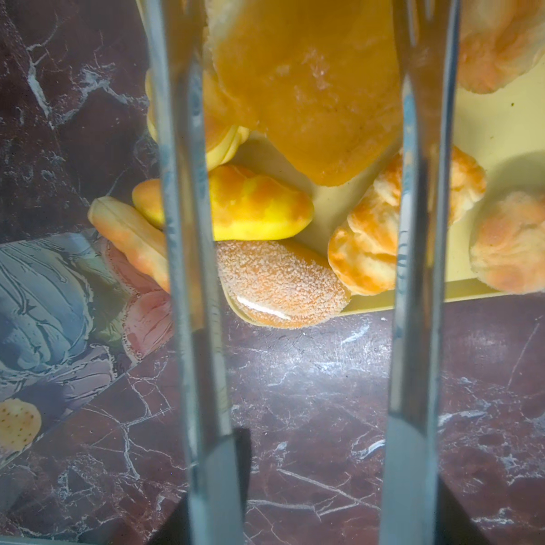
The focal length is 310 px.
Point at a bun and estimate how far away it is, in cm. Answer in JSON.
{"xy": [530, 228], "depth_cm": 18.8}
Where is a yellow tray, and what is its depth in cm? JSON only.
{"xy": [515, 126], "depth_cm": 20.5}
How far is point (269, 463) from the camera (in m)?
0.34
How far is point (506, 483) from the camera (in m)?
0.29
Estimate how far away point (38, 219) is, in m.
0.32
